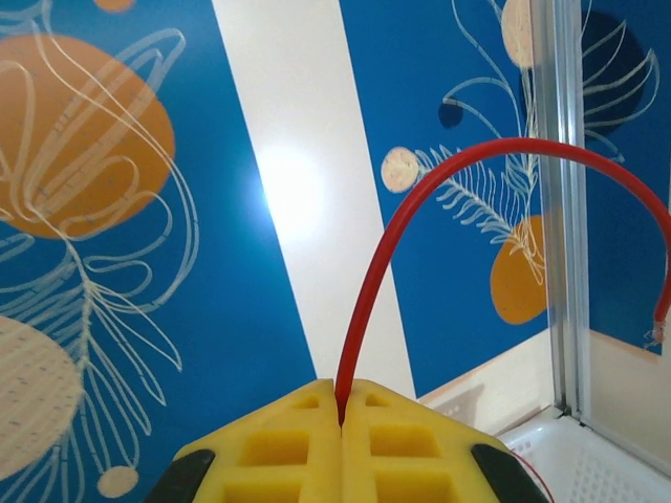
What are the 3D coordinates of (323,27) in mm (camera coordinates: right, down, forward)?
(-13, -221, 405)

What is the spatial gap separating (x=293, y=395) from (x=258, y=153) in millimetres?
350

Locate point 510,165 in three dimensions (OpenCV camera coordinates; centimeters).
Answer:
(22.9, -11.3, 54.1)

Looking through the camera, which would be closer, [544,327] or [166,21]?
[166,21]

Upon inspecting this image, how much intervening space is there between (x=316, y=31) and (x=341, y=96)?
0.065 m

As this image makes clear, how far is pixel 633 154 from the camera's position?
1.591ft

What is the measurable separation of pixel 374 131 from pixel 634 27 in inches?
11.92

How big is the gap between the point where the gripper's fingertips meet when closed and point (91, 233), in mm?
346

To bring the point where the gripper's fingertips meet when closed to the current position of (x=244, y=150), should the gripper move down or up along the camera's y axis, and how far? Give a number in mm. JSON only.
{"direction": "up", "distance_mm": 132}

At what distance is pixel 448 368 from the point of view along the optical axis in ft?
1.869

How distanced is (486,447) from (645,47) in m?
0.548

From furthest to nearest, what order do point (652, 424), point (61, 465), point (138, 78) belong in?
1. point (652, 424)
2. point (61, 465)
3. point (138, 78)

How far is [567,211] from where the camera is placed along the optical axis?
1.844 feet

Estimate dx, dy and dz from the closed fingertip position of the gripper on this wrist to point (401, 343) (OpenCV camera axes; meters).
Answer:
(0.081, 0.083, 0.433)

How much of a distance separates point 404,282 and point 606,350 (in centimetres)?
34.9

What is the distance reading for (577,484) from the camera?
0.472 metres

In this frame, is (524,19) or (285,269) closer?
(285,269)

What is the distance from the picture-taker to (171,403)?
419mm

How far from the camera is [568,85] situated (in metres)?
0.510

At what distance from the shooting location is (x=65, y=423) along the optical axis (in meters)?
0.381

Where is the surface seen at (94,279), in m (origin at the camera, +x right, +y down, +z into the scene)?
(-0.216, 0.025, 0.367)

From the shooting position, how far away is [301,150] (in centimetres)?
42.1

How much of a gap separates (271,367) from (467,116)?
373 mm

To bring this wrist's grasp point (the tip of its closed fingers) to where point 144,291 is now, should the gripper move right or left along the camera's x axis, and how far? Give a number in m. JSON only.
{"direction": "left", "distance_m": 0.182}

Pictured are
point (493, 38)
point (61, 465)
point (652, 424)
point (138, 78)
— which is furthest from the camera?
point (652, 424)

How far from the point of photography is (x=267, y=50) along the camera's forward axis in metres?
0.388

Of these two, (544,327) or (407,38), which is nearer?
(407,38)
